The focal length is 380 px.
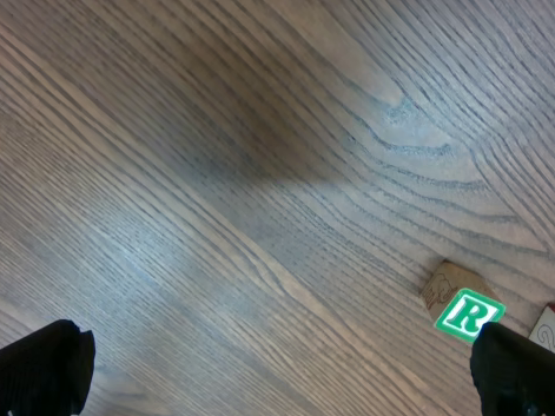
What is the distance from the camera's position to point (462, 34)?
0.641 feet

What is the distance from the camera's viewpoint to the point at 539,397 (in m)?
0.072

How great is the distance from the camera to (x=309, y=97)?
0.693 ft

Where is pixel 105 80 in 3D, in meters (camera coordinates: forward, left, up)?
(0.214, 0.098, 0.072)

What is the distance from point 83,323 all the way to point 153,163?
14.0cm

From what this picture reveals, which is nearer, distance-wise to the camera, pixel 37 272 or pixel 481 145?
pixel 481 145

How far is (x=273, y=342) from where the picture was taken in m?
0.273

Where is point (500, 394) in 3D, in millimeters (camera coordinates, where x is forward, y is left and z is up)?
(83, -48, -40)

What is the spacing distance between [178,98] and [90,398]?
0.254 m

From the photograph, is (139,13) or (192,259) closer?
(139,13)

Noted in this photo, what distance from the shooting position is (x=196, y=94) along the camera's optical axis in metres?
0.214

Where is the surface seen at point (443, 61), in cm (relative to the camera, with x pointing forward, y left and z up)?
(20.0, -8.7, 7.6)

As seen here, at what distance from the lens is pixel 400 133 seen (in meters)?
0.215

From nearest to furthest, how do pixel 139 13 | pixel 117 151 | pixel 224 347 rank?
pixel 139 13 → pixel 117 151 → pixel 224 347

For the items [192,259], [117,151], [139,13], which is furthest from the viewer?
[192,259]

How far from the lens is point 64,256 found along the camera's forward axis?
258mm

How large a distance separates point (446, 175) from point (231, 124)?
0.416ft

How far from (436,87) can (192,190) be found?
150 millimetres

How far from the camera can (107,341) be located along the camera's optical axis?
0.282m

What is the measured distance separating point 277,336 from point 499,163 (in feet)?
0.588

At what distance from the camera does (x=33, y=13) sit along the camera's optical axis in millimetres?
203

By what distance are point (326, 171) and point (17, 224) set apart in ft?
0.680

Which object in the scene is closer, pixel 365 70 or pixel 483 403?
pixel 483 403
